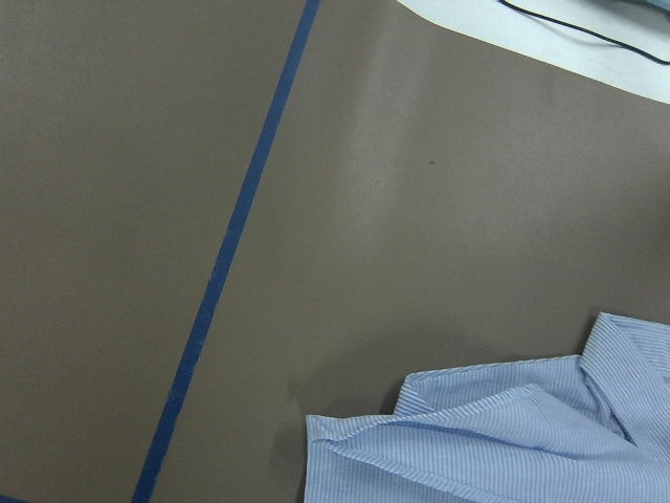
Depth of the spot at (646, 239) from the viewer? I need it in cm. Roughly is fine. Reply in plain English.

The camera is separated from the spot at (646, 239) by 37 cm.

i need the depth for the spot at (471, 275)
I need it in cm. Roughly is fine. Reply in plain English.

From the lens, the spot at (471, 275) is about 34 cm away.

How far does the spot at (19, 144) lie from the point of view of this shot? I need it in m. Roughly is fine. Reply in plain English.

The camera is separated from the spot at (19, 144) by 0.32 m.

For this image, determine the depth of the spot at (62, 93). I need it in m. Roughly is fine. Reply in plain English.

The distance between the lens and the spot at (62, 93) is 0.33 m.

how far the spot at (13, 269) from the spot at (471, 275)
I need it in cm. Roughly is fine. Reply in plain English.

Measured point to point, the spot at (13, 269) and the spot at (471, 275) are 30 cm apart.

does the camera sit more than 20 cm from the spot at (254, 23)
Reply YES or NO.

YES

